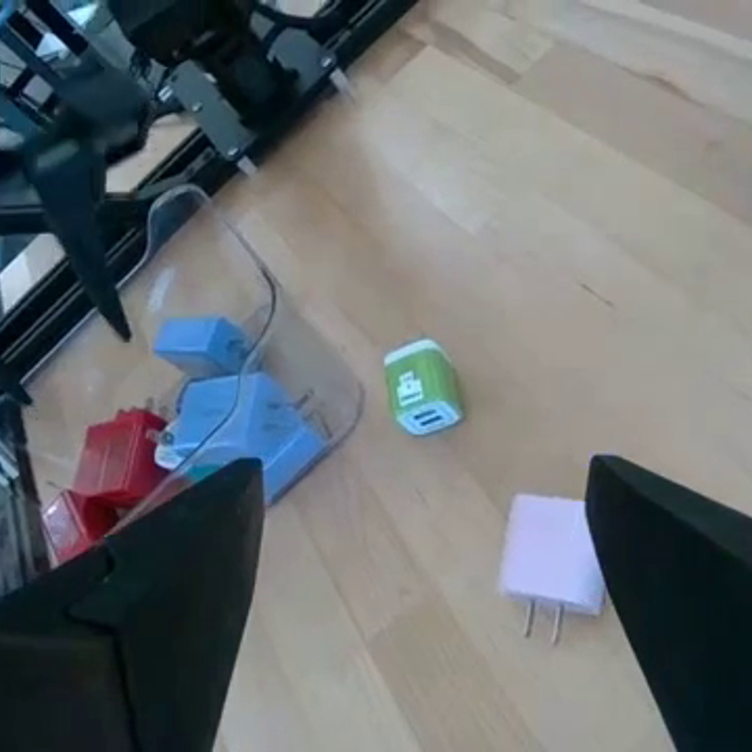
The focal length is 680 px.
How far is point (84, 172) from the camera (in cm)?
28.1
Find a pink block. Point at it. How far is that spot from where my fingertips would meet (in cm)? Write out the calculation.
Where the fingertips would meet: pixel (435, 488), depth: about 10.9 cm
Pink block: pixel (554, 558), depth: about 28.8 cm
Ahead = object depth - fingertip depth = 28.8 - 10.9 = 17.9 cm
Right of the fingertips: about 6.8 cm
Down from the fingertips: about 6.1 cm
Total distance = sqrt(ahead^2 + right^2 + down^2) = sqrt(17.9^2 + 6.8^2 + 6.1^2) = 20.1 cm
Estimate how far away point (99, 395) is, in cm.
55.5
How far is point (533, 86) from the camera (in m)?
0.461
